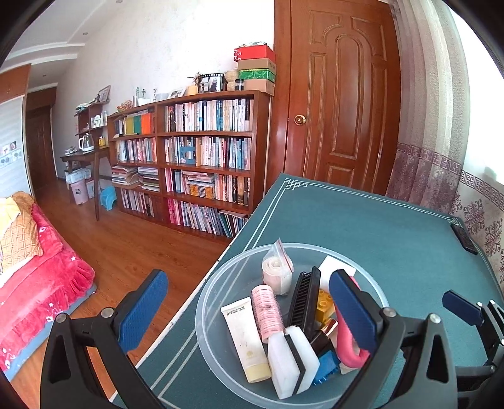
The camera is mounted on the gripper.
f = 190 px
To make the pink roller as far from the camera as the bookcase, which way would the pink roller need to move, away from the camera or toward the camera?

away from the camera

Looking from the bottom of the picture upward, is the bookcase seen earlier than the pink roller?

no

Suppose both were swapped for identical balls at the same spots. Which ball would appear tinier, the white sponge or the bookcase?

the bookcase

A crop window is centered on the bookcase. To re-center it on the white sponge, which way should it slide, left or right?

right

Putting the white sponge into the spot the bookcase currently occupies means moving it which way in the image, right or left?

left

